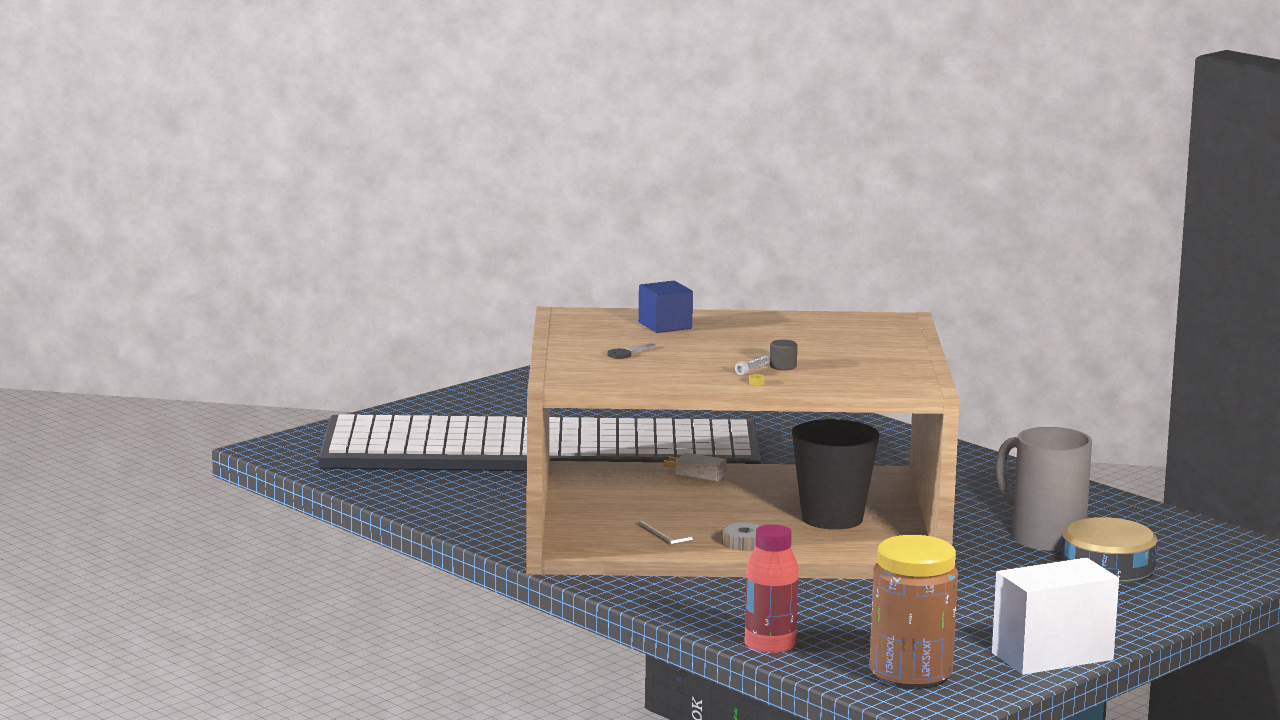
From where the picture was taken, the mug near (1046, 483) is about 277 cm away.
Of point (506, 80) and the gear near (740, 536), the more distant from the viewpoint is point (506, 80).
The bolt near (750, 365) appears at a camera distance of 272 cm.
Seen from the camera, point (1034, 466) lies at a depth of 277 cm.
